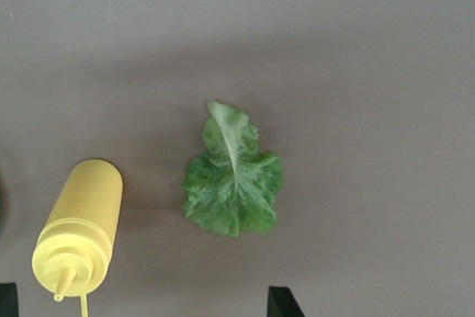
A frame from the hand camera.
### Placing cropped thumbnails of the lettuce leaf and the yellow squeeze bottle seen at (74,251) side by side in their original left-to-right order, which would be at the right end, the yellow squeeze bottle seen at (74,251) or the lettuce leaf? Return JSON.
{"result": "the lettuce leaf"}

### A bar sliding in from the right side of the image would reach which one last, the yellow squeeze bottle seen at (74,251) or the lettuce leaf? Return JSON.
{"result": "the yellow squeeze bottle"}

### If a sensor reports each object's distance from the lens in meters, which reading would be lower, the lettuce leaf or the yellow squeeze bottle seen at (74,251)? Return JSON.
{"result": "the yellow squeeze bottle"}

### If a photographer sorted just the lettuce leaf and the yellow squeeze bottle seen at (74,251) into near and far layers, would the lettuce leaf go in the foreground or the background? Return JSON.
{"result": "the background"}

